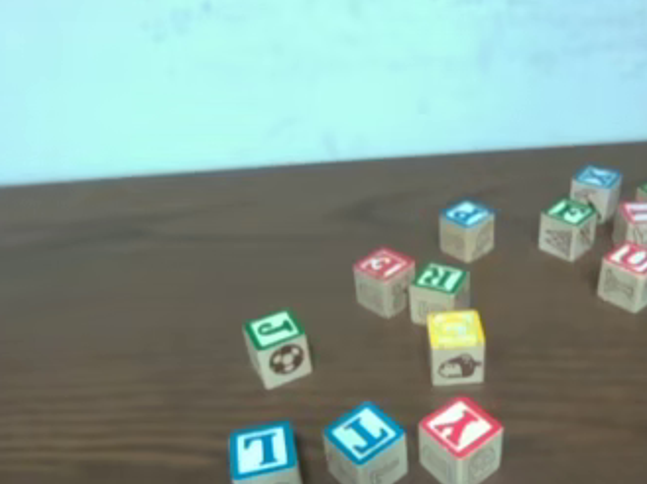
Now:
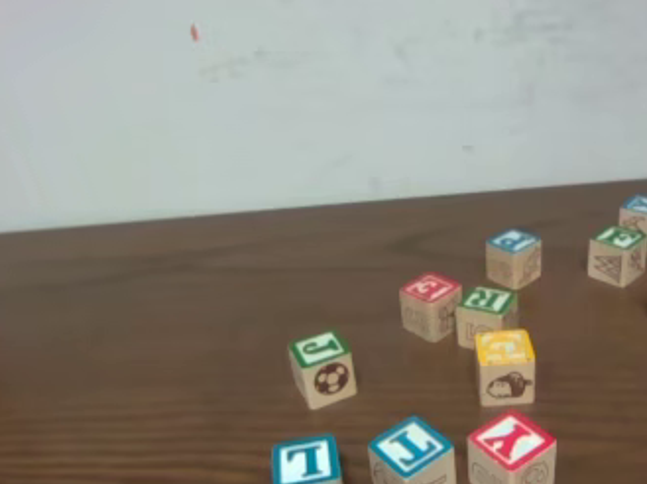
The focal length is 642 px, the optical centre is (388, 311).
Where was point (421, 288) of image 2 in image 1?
[375, 264]
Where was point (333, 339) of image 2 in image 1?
[287, 319]
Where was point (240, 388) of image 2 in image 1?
[196, 366]
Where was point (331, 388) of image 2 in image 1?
[286, 368]
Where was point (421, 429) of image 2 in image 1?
[374, 416]
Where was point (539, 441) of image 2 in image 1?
[487, 428]
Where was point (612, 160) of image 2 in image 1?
[566, 124]
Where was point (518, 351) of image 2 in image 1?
[468, 333]
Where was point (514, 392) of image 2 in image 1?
[464, 372]
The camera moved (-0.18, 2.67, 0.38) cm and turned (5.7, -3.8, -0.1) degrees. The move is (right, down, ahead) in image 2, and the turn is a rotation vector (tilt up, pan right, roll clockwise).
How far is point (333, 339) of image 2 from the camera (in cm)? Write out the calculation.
Match in image 1: (287, 319)
Lens distortion: small
Corrected for the turn = (287, 319) rotated by (-5.7, 3.8, 0.1) degrees = (330, 383)
Disparity in y = 383 − 339 = 44 px
Pixels from centre = 383 − 311 = 72 px
Depth = (focal length × move down − pixels from centre × move ahead) ÷ disparity = (642 × 2.67 − 72 × 0.38) ÷ 44 = (1714.14 − 27.36) ÷ 44 = 1686.78 ÷ 44 = 38.3 cm
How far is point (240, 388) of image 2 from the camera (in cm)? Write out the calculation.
Match in image 1: (196, 366)
Lens distortion: small
Corrected for the turn = (196, 366) rotated by (-5.7, 3.8, 0.1) degrees = (239, 429)
Disparity in y = 429 − 388 = 41 px
Pixels from centre = 429 − 311 = 118 px
Depth = (focal length × move down − pixels from centre × move ahead) ÷ disparity = (642 × 2.67 − 118 × 0.38) ÷ 41 = (1714.14 − 44.84) ÷ 41 = 1669.3 ÷ 41 = 40.7 cm
